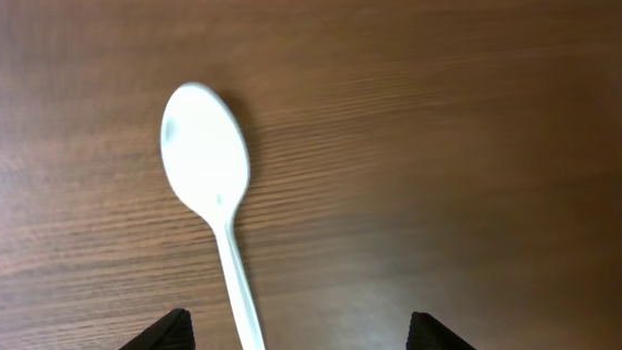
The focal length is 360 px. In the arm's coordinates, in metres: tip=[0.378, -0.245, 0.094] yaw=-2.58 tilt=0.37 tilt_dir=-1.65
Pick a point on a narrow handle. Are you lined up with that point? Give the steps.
Narrow handle: pixel (233, 271)
Going straight down, the gripper lands at: (258, 237)
Error right in the image: about -0.014 m
Error up in the image: about -0.017 m
Image right, in the arm's axes = (cos(yaw), sin(yaw)) = (cos(-2.58), sin(-2.58)) = (-0.846, -0.533)
Image up, in the arm's axes = (-sin(yaw), cos(yaw)) = (0.533, -0.846)
Move = error right * image right + error up * image up = -0.014 * (-0.846, -0.533) + (-0.017) * (0.533, -0.846) = (0.003, 0.022) m
Target = tip + move = (0.378, -0.245) + (0.003, 0.022) = (0.381, -0.223) m
Length of the move = sqrt(0.003^2 + 0.022^2) = 0.022 m
Lined up (within 0.02 m)? 0.022 >= 0.02, so no
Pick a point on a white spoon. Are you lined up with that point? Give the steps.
White spoon: pixel (204, 150)
Going straight down, the gripper lands at: (258, 237)
Error right in the image: about -0.026 m
Error up in the image: about 0.046 m
Image right, in the arm's axes = (cos(yaw), sin(yaw)) = (cos(-2.58), sin(-2.58)) = (-0.846, -0.533)
Image up, in the arm's axes = (-sin(yaw), cos(yaw)) = (0.533, -0.846)
Move = error right * image right + error up * image up = -0.026 * (-0.846, -0.533) + 0.046 * (0.533, -0.846) = (0.047, -0.025) m
Target = tip + move = (0.378, -0.245) + (0.047, -0.025) = (0.425, -0.270) m
Length of the move = sqrt(0.047^2 + (-0.025)^2) = 0.053 m
Lined up (within 0.02 m)? 0.053 >= 0.02, so no
